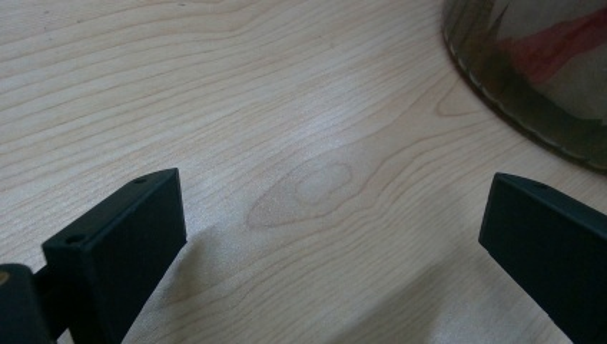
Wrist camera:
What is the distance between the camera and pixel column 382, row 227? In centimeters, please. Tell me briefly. The depth of pixel column 382, row 227 is 11.1 cm.
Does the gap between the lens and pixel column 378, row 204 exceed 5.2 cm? yes
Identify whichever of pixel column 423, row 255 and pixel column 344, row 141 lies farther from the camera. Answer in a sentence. Depth comparison of pixel column 423, row 255 and pixel column 344, row 141: the farther is pixel column 344, row 141.
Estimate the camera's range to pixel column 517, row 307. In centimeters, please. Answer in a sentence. The distance between the lens and pixel column 517, row 307 is 10.2 cm.
